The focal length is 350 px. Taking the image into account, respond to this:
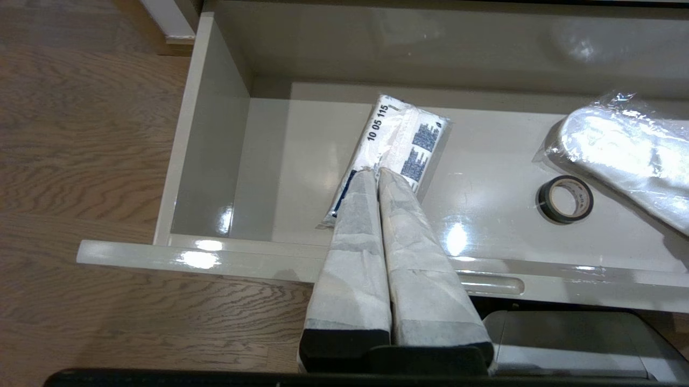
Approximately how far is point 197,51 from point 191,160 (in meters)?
0.137

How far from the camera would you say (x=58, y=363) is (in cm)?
84.6

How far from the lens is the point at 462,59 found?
0.457 metres

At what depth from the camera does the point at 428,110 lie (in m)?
0.529

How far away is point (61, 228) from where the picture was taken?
0.937 m

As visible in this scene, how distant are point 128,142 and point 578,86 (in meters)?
1.059

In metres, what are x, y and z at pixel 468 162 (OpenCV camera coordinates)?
(0.176, -0.052, 0.509)

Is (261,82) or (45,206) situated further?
(45,206)

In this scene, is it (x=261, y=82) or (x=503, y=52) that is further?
(x=261, y=82)

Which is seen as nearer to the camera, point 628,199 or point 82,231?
point 628,199

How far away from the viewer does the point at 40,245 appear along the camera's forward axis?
36.81 inches

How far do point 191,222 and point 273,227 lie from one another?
12.3cm

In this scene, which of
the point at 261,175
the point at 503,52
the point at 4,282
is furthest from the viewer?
the point at 4,282

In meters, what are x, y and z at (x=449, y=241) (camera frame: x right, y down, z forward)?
(0.141, 0.059, 0.482)

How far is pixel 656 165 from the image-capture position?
454mm

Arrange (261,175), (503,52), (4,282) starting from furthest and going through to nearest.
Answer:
(4,282), (261,175), (503,52)

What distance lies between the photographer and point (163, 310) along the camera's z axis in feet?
2.845

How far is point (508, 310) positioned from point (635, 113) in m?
0.357

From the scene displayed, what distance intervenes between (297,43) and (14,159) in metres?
1.043

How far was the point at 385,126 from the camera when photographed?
1.630 feet

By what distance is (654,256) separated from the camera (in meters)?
0.465

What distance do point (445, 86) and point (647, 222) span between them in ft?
1.096

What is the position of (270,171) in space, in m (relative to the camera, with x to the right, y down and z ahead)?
(-0.114, -0.041, 0.528)
